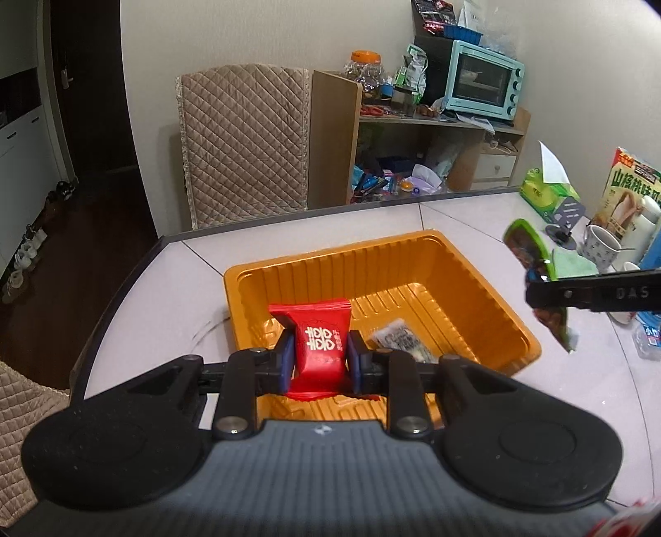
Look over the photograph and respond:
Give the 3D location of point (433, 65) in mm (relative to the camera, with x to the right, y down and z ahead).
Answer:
(441, -787, 993)

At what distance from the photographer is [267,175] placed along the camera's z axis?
1050 mm

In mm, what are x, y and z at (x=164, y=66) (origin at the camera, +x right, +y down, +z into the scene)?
(-587, -723, 859)

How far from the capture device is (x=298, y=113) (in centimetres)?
95.6

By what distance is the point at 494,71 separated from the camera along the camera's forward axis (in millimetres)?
978

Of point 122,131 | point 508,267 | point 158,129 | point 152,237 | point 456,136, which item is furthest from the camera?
point 122,131

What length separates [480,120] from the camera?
3.494 ft

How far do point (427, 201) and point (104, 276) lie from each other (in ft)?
5.229

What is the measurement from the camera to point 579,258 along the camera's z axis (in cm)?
43.9

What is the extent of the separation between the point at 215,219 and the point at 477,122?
1088 mm

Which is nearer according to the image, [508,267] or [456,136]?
[508,267]

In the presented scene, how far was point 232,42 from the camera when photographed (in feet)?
2.944

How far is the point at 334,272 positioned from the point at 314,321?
0.202m

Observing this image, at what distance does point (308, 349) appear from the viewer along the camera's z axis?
0.139 metres

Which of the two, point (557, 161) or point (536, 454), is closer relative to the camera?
point (536, 454)

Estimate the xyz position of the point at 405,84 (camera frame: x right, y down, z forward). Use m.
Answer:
(0.345, -0.745, 1.110)

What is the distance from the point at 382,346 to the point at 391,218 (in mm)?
284

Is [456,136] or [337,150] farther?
[456,136]

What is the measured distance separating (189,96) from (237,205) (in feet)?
1.422

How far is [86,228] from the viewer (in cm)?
166.2

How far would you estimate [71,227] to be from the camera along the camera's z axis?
166.2 cm

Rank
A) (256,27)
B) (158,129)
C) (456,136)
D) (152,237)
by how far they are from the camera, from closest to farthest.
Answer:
1. (256,27)
2. (158,129)
3. (456,136)
4. (152,237)

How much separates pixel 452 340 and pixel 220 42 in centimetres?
118.2
